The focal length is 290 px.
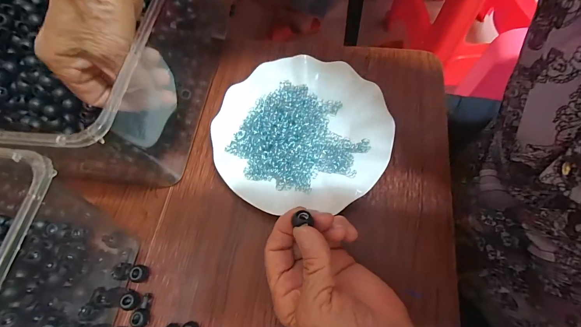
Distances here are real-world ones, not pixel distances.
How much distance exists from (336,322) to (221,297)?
0.426 ft

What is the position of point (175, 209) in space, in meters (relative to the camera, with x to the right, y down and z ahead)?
(-0.122, 0.048, 0.304)

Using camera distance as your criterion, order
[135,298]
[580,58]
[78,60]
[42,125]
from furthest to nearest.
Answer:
[42,125]
[135,298]
[78,60]
[580,58]

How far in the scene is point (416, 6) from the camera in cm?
102.4

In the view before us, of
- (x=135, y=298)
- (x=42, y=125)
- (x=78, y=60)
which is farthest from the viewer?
(x=42, y=125)

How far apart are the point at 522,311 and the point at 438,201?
129 millimetres

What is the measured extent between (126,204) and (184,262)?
0.092m

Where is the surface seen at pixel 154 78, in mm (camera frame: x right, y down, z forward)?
(-120, -75, 253)

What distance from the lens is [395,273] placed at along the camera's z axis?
259 mm

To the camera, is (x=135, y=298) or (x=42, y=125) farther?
(x=42, y=125)

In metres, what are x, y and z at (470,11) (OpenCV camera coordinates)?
(0.434, -0.366, 0.692)

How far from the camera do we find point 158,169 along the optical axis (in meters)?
0.315

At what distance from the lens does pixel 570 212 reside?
0.199 m

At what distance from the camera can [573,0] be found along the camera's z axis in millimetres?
145

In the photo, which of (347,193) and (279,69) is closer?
(347,193)

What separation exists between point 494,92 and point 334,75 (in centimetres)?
28.2

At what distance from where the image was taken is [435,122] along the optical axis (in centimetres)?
32.6

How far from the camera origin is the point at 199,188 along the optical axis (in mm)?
311

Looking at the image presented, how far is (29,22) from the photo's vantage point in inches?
12.30

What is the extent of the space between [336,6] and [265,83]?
2.901 ft

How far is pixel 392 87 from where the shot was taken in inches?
13.71

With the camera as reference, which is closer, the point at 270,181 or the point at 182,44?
the point at 270,181

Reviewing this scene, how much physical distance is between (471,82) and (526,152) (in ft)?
0.999
